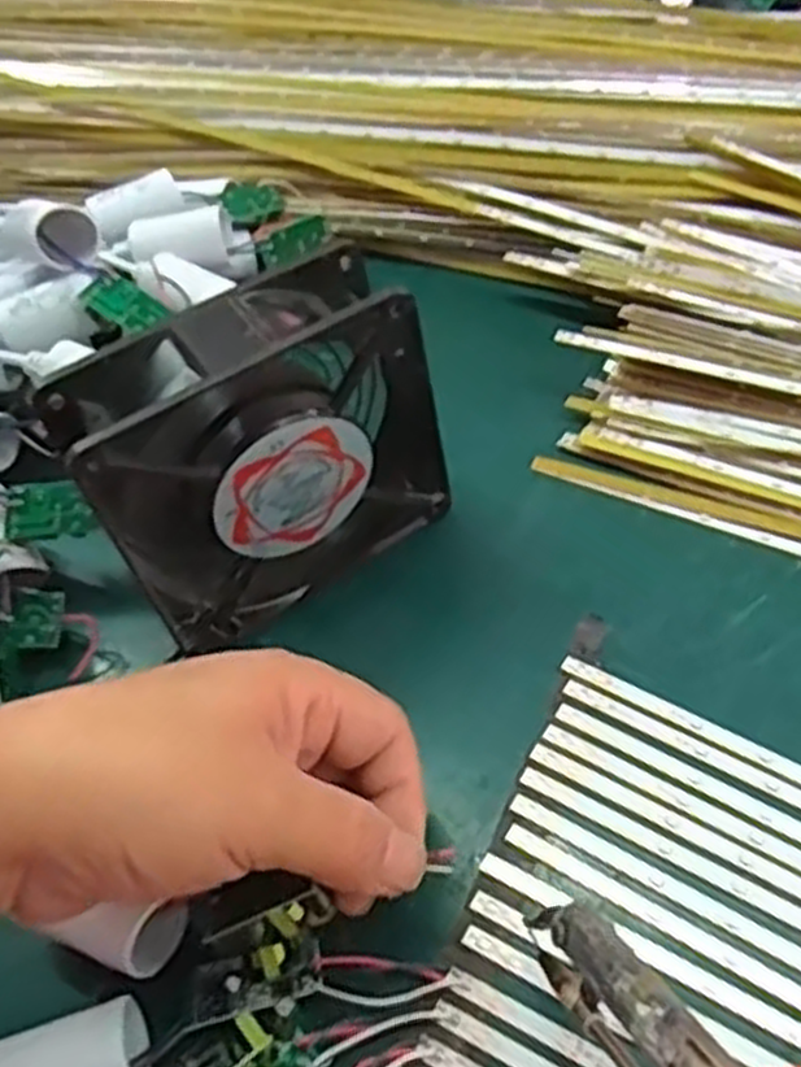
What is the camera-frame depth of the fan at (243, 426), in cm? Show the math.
Edges: (92, 513), (418, 312)
True span across the view: about 13.8 cm
Apparent span = sqrt((418 - 92)^2 + (513 - 312)^2) = 383 px
Focal length: about 980 px
Distance = focal length * true span / apparent span = 980 * 13.8 / 383 = 35.3 cm
